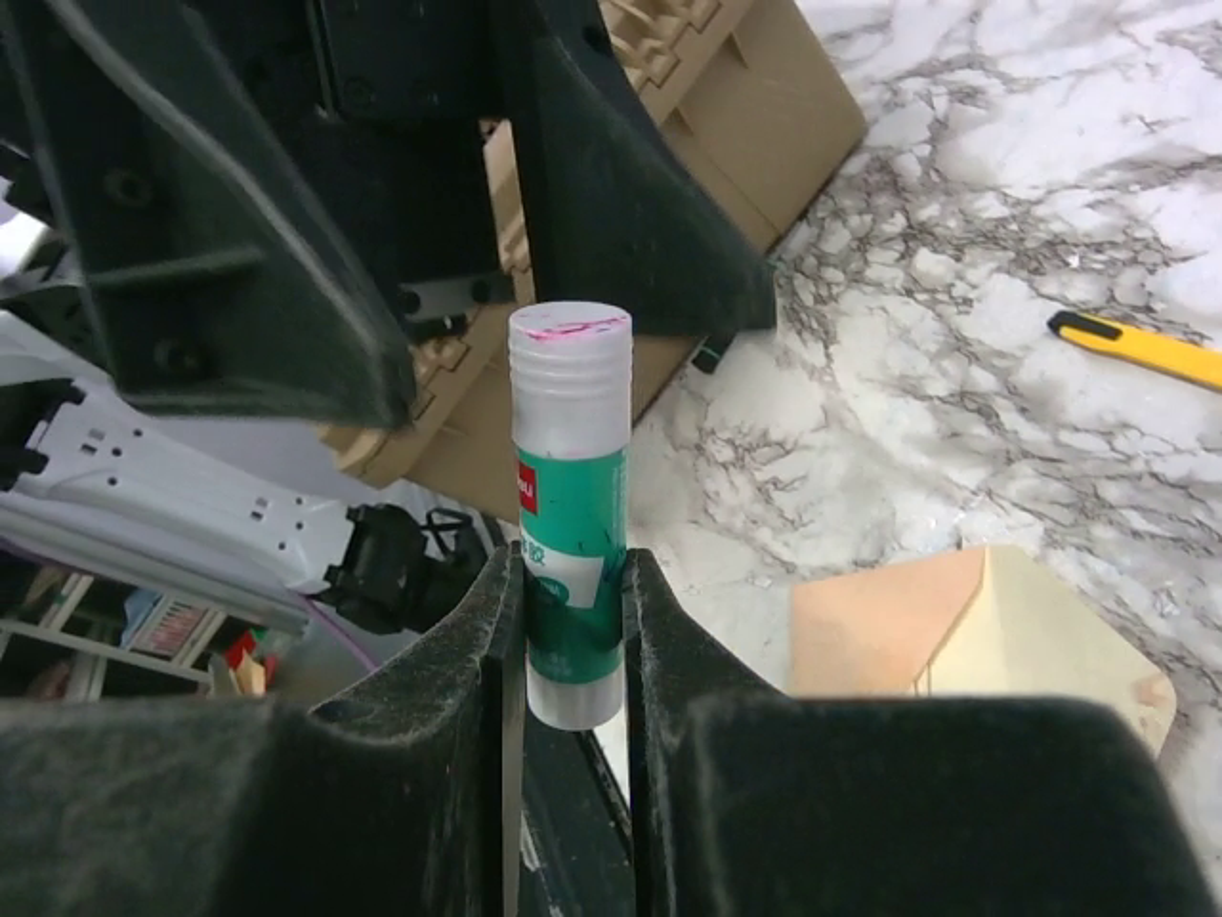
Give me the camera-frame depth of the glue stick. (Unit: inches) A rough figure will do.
Its depth is about 5 inches.

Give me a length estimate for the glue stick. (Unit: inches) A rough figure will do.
It comes to about 3 inches.

